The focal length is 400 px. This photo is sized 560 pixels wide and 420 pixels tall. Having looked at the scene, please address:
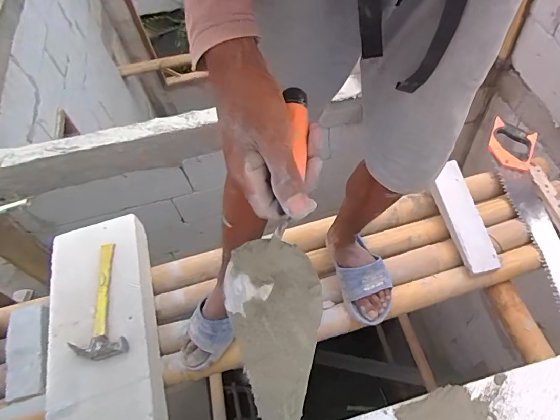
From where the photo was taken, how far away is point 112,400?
0.792 m

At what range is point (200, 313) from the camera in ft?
2.839

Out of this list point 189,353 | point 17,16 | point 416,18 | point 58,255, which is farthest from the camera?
point 17,16

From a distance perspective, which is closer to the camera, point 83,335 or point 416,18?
point 416,18

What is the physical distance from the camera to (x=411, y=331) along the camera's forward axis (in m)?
2.256

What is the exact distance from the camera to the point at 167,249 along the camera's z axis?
1983 millimetres

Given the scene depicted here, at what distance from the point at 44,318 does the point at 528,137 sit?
126.9cm

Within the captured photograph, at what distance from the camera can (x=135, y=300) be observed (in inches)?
35.85

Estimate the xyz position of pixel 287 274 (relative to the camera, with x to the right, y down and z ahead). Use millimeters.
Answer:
(8, 59, 359)

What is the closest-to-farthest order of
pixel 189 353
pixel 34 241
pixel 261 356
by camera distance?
pixel 261 356
pixel 189 353
pixel 34 241

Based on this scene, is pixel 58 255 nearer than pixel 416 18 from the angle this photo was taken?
No

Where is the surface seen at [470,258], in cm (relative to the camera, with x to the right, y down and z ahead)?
(43.5, 11.1, 86.8)

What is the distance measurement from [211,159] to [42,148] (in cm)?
54.1

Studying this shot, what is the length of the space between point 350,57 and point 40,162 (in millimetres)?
1254

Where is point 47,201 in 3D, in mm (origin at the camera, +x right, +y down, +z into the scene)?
(-901, -32, 1674)

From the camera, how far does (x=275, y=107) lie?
32.5cm

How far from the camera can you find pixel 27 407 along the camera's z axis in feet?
2.946

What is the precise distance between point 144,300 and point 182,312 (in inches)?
3.53

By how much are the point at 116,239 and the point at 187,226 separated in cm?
85.5

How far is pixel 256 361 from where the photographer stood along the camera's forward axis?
0.308 meters

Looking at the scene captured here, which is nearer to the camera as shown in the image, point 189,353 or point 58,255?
point 189,353

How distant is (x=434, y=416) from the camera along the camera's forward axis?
0.338m

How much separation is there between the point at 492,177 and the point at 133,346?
0.958 metres
